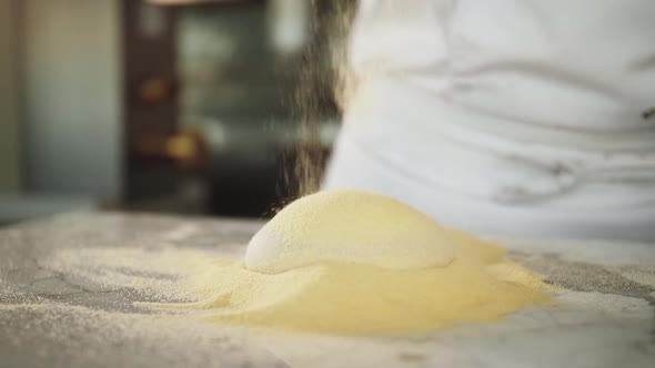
Along its longest axis, the ball of dough at <348, 234> measures 160 mm.
As far as I can tell, the ball of dough at <348, 234> is 788 mm from the camera.
